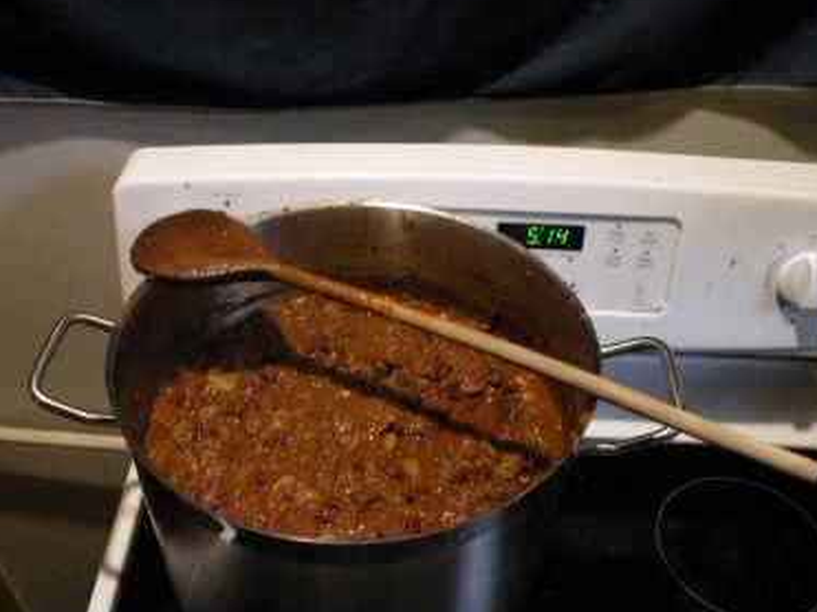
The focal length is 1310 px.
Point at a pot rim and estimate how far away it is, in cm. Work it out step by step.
Position in the image: (382, 542)
Edge pixels: (144, 476), (597, 370)
Apparent size = sqrt((597 - 144)^2 + (476 - 370)^2) = 465 px
True size ≈ 26.4 cm
Distance = focal length * true size / apparent size = 1310 * 26.4 / 465 = 74.4 cm
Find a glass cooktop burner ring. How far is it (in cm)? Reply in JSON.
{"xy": [745, 551], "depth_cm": 98.4}
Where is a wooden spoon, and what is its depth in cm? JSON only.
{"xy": [249, 256], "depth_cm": 90.3}
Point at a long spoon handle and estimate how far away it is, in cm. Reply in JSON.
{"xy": [560, 375], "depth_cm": 80.6}
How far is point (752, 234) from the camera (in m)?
0.940
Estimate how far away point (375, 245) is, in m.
0.979
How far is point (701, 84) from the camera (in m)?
1.019
